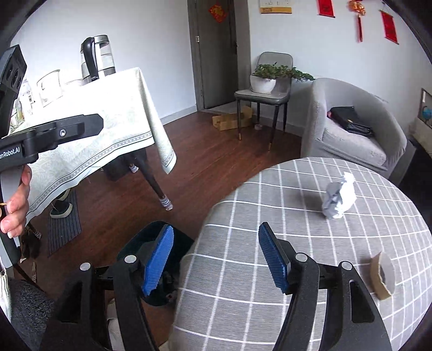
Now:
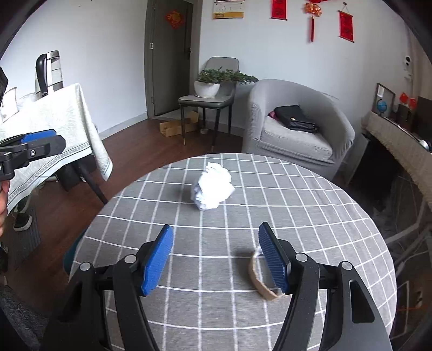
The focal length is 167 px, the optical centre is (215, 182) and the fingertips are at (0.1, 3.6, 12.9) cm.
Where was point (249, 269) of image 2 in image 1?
[372, 274]
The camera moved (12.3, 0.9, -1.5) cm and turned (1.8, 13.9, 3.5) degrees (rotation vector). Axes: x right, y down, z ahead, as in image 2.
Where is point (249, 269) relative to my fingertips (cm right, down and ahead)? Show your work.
In image 1: (372, 274)
Lens distortion: too large to triangulate
Estimated depth ≈ 15.8 cm
Right of the camera ≈ 3.6 cm
Down from the camera ≈ 9.3 cm
Offset = (right, down, depth) − fingertips = (3.6, 9.3, 15.8) − (0.1, 3.6, 12.9) = (3.5, 5.7, 2.9) cm
If I closed now, would that point be between the fingertips? no
